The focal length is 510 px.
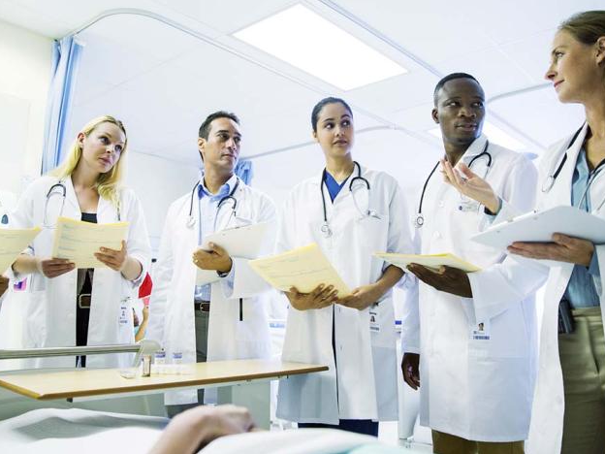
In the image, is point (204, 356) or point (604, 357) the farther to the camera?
point (204, 356)

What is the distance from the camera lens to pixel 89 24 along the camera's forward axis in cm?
322

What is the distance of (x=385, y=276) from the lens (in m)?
1.90

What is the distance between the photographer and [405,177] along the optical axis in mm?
7032

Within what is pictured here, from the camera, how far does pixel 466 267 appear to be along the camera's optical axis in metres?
1.51

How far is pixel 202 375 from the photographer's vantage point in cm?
152

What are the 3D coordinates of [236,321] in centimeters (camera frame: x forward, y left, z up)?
(218, 28, -41)

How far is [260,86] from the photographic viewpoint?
415 centimetres

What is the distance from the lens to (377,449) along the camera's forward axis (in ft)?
2.67

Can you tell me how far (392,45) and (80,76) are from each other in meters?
2.43

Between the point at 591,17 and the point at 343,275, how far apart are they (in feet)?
3.80

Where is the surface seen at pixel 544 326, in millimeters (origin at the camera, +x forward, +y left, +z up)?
(1359, -658, -270)

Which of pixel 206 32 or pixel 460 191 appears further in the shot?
pixel 206 32

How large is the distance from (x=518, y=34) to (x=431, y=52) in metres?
0.57

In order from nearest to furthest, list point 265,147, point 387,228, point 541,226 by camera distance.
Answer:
point 541,226, point 387,228, point 265,147

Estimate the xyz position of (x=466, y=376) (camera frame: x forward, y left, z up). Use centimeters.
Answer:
(162, -53, -48)

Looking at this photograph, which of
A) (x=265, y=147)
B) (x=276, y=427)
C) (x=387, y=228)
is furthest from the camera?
(x=265, y=147)

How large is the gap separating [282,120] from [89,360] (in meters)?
3.31

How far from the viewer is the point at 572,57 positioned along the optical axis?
141cm

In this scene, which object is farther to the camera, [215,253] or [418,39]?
[418,39]

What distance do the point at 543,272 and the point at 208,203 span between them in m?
1.52

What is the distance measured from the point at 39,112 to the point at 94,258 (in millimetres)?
1748

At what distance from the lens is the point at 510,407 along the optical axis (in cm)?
157
